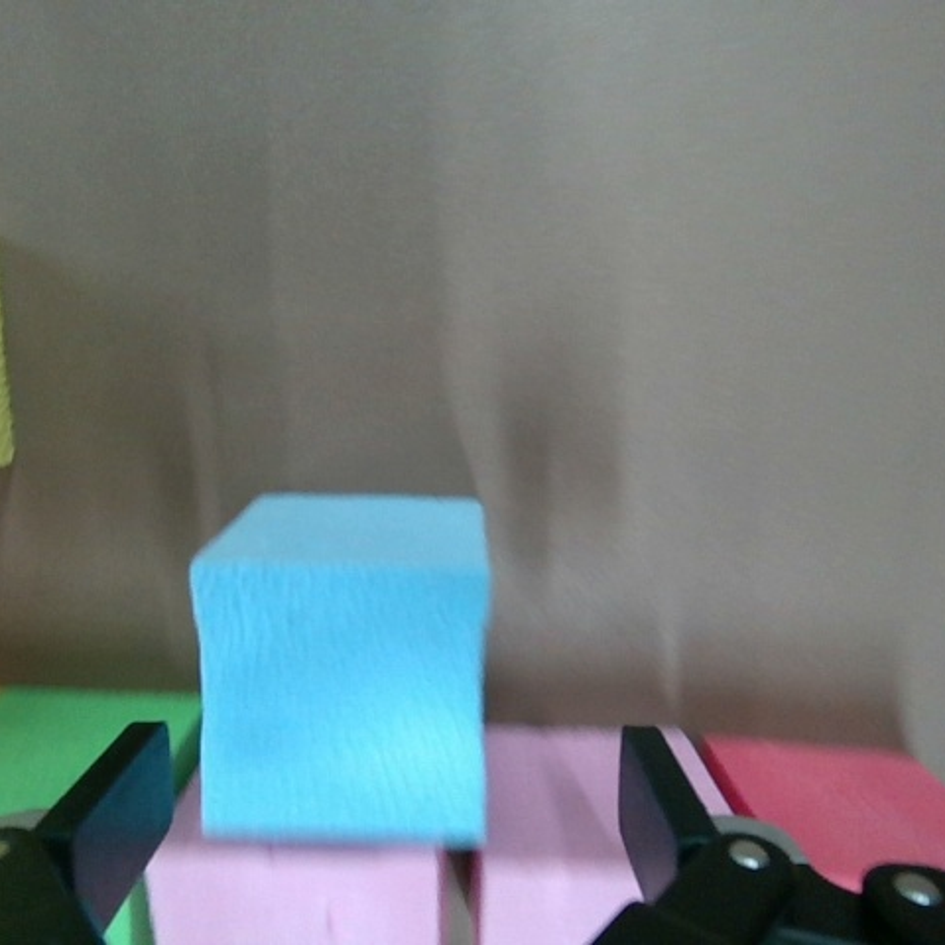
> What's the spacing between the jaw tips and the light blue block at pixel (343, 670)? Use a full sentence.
The straight-line distance between the gripper tips and the light blue block at pixel (343, 670) is 33 mm.
